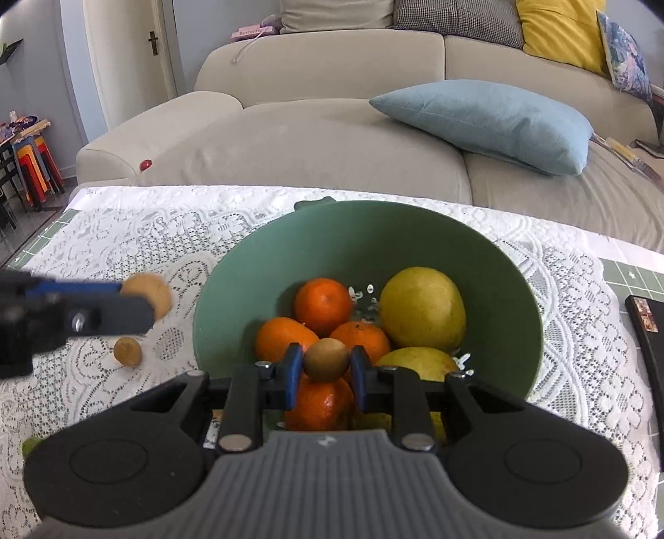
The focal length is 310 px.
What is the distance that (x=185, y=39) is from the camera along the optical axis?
1082mm

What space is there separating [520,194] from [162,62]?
120.69 inches

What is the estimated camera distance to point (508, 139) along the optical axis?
1.452ft

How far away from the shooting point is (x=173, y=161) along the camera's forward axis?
0.612 meters

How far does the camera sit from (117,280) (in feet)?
1.048

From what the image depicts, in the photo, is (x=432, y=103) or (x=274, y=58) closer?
(x=432, y=103)

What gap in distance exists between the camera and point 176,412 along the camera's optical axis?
0.064m

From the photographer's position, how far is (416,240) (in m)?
0.234

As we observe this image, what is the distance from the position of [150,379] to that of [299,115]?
0.691 meters

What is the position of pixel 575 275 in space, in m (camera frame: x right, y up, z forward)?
(0.285, 0.004, 0.273)

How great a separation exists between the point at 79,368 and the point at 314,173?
42.2 centimetres

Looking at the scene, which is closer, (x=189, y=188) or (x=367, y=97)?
(x=189, y=188)

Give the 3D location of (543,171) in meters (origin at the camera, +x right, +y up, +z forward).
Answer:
(0.398, 0.198, 0.447)

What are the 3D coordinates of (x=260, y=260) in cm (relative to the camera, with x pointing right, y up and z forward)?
(-4.8, 1.4, 22.2)

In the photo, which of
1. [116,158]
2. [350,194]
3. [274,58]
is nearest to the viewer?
[350,194]

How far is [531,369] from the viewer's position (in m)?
0.124

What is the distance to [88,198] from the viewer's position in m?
0.528

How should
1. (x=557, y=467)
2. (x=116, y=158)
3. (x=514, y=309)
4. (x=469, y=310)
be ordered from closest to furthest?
(x=557, y=467)
(x=514, y=309)
(x=469, y=310)
(x=116, y=158)

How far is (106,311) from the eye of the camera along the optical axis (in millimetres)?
91

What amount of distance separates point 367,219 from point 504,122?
40.9 cm

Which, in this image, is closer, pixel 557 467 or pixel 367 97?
pixel 557 467

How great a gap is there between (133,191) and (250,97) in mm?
748

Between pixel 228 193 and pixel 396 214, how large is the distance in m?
0.304
